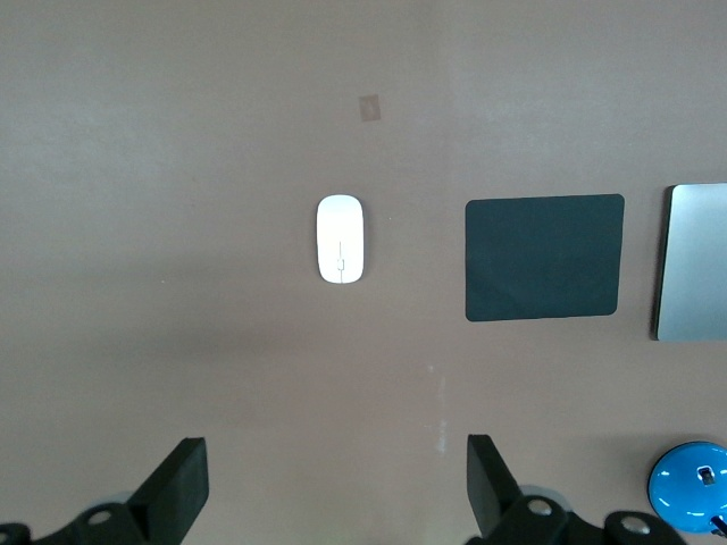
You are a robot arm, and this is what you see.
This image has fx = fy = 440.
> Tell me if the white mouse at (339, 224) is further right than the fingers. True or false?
false
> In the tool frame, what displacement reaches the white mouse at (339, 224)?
left: 2.5 cm, up: 9.4 cm and forward: 39.8 cm
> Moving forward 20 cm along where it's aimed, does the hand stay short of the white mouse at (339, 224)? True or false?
true
